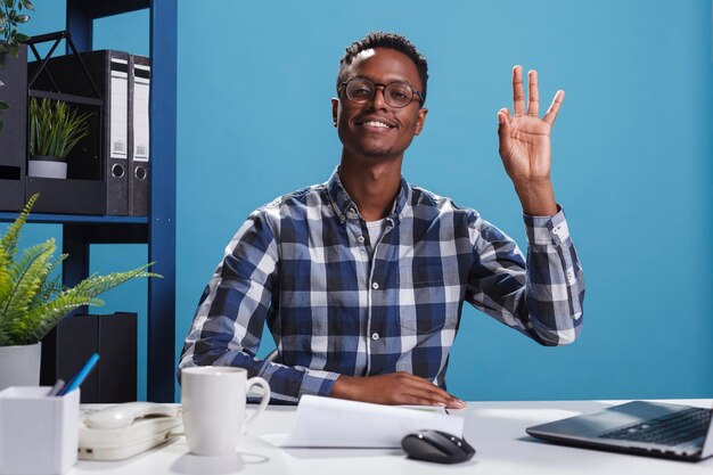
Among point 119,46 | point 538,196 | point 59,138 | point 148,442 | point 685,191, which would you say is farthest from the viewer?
point 685,191

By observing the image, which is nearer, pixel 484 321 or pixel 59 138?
pixel 59 138

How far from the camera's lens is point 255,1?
308cm

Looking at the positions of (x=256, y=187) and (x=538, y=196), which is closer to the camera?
(x=538, y=196)

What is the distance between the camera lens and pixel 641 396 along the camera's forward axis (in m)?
3.35

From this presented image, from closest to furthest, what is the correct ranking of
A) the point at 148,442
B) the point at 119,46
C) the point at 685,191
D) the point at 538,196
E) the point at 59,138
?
the point at 148,442, the point at 538,196, the point at 59,138, the point at 119,46, the point at 685,191

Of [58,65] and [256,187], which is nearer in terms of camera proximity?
[58,65]

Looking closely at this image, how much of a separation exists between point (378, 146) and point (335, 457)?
1.02 meters

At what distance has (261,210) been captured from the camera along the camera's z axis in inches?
78.4

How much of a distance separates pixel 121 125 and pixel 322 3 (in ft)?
3.98

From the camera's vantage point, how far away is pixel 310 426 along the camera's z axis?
1130 mm

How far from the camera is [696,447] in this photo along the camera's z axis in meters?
1.09

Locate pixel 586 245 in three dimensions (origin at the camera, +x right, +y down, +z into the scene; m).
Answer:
(0.85, 0.03, 3.38)

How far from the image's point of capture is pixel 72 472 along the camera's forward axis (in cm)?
102

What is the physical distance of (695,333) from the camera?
3.49 metres

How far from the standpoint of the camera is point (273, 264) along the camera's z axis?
195 centimetres

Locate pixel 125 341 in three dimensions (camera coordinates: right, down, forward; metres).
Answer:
(-0.53, 0.24, 2.10)

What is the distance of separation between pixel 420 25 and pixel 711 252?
1.42m

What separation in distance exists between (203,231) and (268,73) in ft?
1.91

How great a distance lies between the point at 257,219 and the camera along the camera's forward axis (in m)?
1.97

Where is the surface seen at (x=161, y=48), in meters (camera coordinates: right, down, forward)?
(-0.46, -0.45, 2.16)

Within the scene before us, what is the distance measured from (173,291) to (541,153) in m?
0.95

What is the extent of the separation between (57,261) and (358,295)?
71cm
